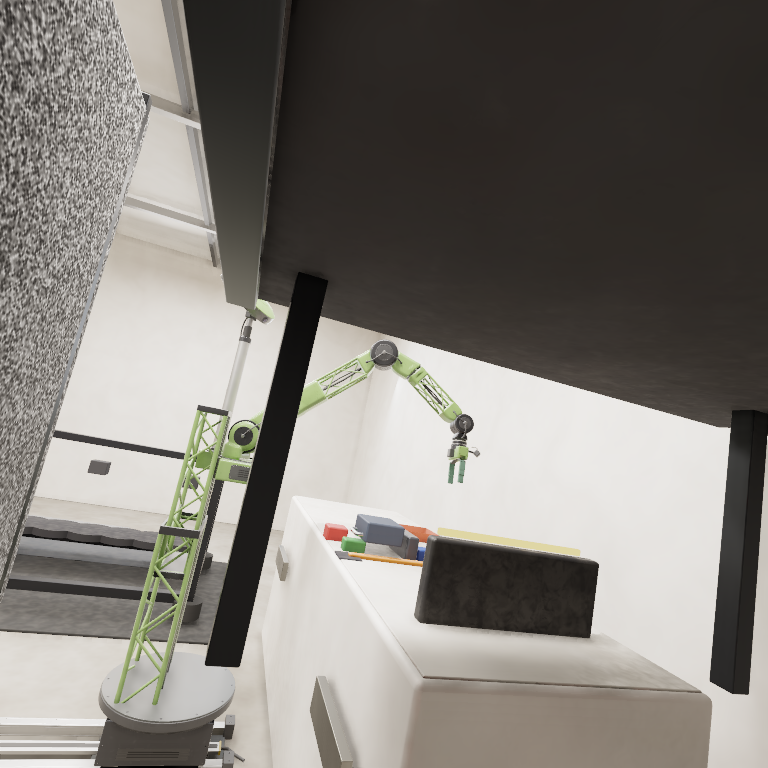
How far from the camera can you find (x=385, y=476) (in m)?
4.95

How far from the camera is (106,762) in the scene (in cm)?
153.1

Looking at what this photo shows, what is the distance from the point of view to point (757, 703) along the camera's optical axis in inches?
51.89

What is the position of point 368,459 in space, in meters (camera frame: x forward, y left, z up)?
(5.733, 0.200, -0.973)

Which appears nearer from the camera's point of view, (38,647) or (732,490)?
(732,490)

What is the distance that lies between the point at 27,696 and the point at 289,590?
3.741 feet

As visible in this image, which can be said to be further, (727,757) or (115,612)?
(115,612)

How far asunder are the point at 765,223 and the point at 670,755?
3.842 feet

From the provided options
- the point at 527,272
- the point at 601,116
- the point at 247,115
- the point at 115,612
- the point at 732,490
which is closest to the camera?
the point at 601,116

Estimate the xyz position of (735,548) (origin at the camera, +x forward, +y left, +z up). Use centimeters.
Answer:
(116.9, -92.3, -43.2)

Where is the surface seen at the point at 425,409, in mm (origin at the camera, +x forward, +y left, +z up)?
(4300, -401, -246)

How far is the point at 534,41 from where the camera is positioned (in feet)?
1.04

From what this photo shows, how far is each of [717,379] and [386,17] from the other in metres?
1.05

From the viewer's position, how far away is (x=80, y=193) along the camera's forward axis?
0.90 metres

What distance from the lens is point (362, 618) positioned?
3.950 ft

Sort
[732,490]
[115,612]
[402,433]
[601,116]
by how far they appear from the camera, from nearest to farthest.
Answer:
[601,116]
[732,490]
[115,612]
[402,433]

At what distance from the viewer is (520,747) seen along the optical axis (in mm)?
897

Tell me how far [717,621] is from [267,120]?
1514 mm

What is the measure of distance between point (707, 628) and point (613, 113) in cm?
178.0

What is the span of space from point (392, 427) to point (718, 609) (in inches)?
158.38

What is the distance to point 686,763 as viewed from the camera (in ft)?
3.33

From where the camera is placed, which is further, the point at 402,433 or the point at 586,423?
the point at 402,433

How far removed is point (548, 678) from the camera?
0.97 metres
